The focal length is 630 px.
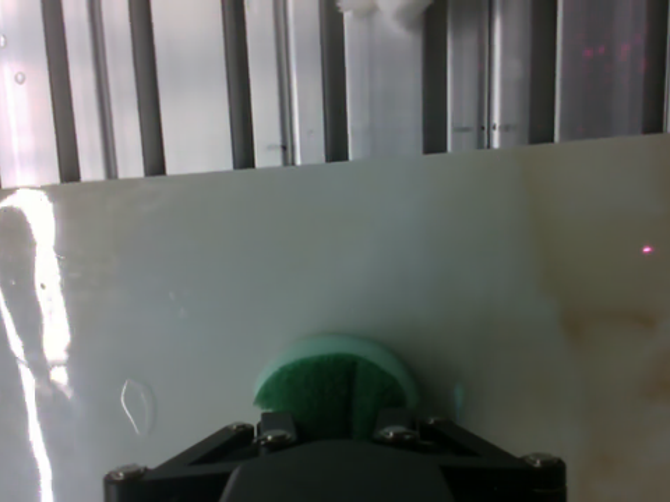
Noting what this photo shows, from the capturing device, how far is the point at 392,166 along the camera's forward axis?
0.254 m

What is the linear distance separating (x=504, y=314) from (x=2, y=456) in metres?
0.249

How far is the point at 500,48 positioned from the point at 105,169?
172mm

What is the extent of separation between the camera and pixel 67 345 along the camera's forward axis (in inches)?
11.60

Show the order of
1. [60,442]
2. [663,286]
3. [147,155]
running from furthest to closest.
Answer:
[60,442] → [147,155] → [663,286]

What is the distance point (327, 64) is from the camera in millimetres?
252

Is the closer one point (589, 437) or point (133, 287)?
point (589, 437)

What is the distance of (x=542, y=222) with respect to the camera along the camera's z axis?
248 millimetres

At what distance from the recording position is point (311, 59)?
0.253 metres

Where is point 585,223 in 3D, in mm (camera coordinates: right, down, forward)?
(98, -11, 245)

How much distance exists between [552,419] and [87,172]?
0.225 m

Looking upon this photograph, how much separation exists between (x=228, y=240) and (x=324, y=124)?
0.212 ft

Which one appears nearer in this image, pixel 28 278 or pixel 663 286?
pixel 663 286

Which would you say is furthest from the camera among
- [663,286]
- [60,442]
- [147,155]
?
[60,442]

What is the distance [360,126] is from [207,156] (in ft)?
0.219

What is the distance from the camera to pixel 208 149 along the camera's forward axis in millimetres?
267

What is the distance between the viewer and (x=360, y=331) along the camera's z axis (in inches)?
10.57

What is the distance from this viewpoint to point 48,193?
283 mm

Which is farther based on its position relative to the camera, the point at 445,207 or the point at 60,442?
the point at 60,442

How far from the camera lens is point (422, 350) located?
10.44 inches

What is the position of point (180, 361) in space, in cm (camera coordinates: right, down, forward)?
(-6.9, 5.0, 28.6)

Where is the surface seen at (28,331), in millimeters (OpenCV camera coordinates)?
(-142, 37, 297)
